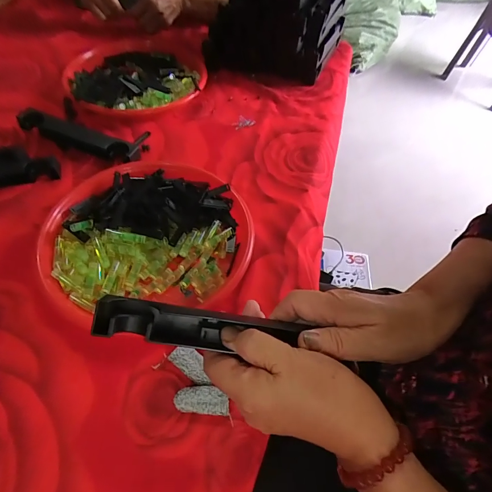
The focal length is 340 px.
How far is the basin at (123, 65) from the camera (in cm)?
58.2
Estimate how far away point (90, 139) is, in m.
0.496
